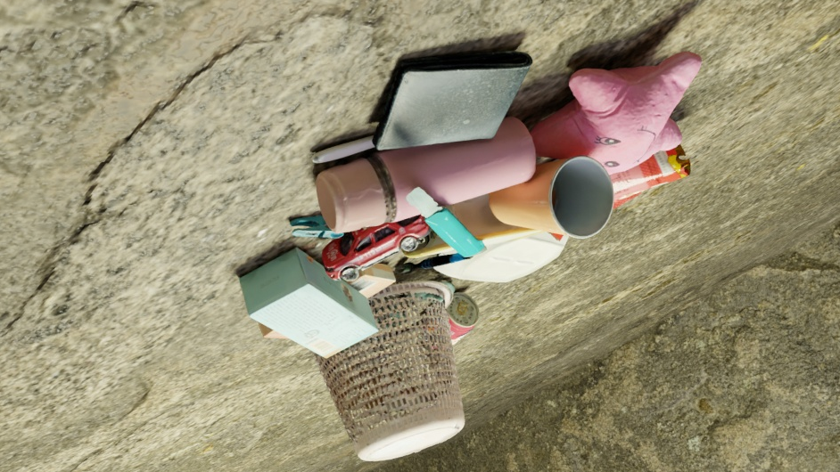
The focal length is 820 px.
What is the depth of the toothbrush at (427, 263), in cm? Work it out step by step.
Edge pixels: (397, 266), (465, 257)
Physical size across the line of sight ≈ 8.3 cm
Size in pixels = √((465 − 397)² + (266 − 257)²) = 69 px
Distance = focal length × physical size ÷ size in pixels = 820 × 8.3 ÷ 69 = 98.6 cm
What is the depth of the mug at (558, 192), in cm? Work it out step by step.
Edge pixels: (489, 195), (610, 217)
Physical size across the line of sight ≈ 12.3 cm
Size in pixels = √((610 − 489)² + (217 − 195)²) = 123 px
Distance = focal length × physical size ÷ size in pixels = 820 × 12.3 ÷ 123 = 82.0 cm
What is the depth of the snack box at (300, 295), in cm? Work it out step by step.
Edge pixels: (255, 269), (357, 343)
Physical size across the line of sight ≈ 14.1 cm
Size in pixels = √((357 − 255)² + (343 − 269)²) = 126 px
Distance = focal length × physical size ÷ size in pixels = 820 × 14.1 ÷ 126 = 91.8 cm
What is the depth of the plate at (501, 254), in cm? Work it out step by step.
Edge pixels: (434, 266), (561, 253)
Physical size across the line of sight ≈ 18.1 cm
Size in pixels = √((561 − 434)² + (266 − 253)²) = 128 px
Distance = focal length × physical size ÷ size in pixels = 820 × 18.1 ÷ 128 = 116.0 cm
